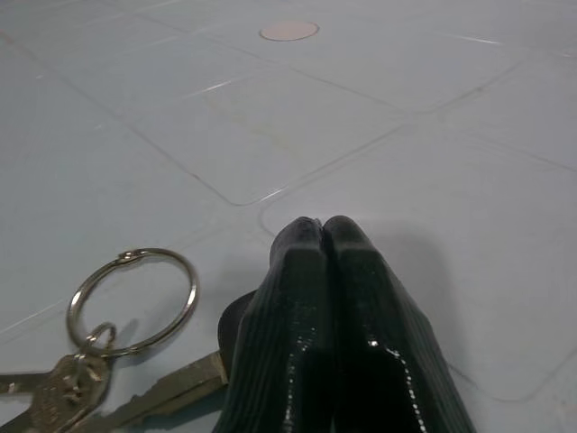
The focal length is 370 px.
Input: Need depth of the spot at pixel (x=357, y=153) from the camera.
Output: 6.7 inches
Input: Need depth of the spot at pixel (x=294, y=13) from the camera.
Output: 13.1 inches
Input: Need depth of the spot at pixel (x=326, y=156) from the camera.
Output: 6.7 inches
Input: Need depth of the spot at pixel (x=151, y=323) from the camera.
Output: 4.4 inches
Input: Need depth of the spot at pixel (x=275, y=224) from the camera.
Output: 5.5 inches
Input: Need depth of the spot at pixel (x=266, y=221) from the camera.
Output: 5.6 inches
